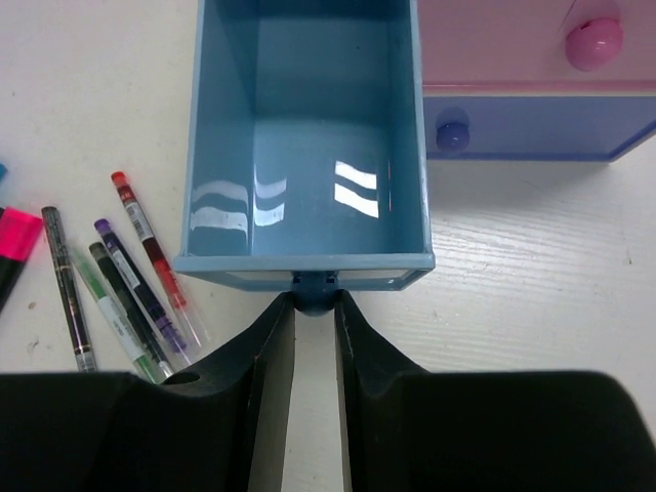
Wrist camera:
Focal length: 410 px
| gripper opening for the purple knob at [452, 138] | 0.8 inches |
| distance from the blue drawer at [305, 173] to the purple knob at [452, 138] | 4.5 inches |
